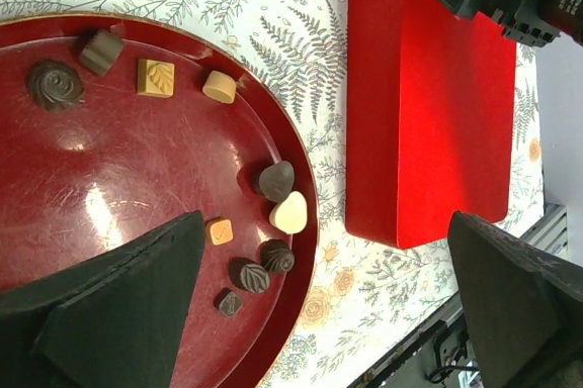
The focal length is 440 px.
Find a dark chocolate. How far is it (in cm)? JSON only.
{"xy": [54, 84], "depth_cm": 24.3}
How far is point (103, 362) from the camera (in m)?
0.083
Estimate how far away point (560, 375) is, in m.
0.078
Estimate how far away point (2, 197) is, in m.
0.246
